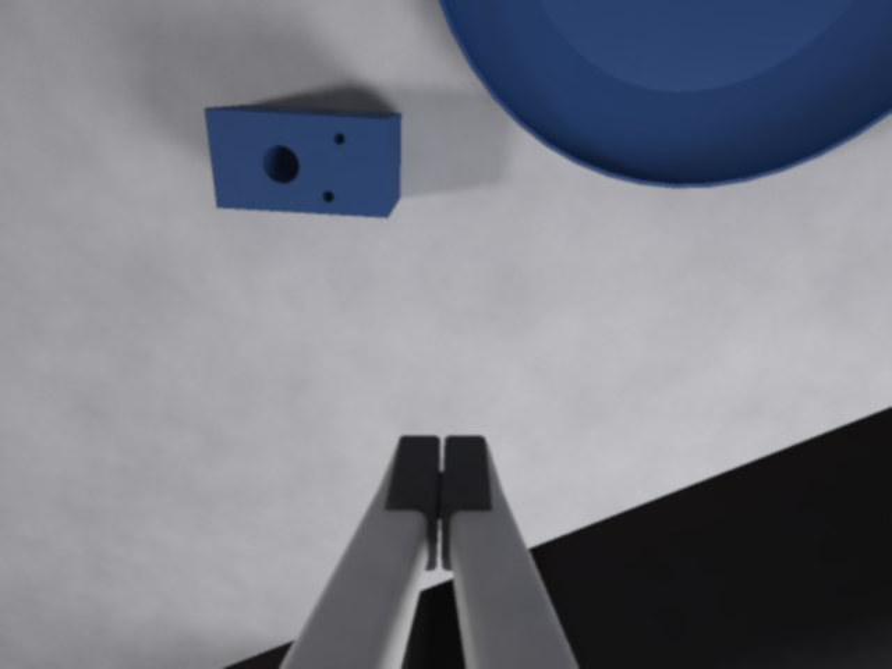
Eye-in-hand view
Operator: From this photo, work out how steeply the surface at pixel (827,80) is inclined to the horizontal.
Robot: 21 deg
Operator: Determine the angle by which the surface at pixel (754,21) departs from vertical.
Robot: 90 deg
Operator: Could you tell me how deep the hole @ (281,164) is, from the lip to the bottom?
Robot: 3cm
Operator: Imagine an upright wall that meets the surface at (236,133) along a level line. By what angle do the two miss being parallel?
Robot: 90 deg
